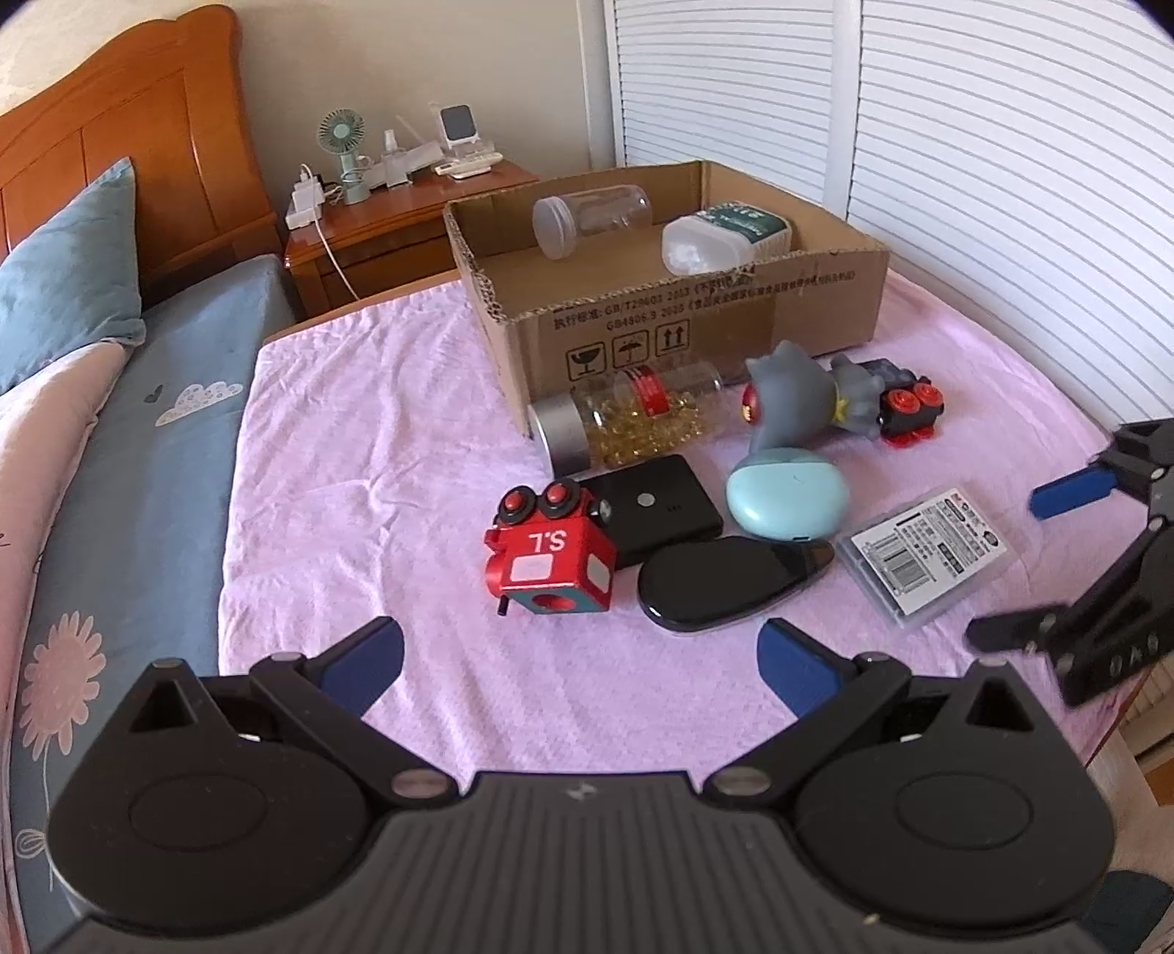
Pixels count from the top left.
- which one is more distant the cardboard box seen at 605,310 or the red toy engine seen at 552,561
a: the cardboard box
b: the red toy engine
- a
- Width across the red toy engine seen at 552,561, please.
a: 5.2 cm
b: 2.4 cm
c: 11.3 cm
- a
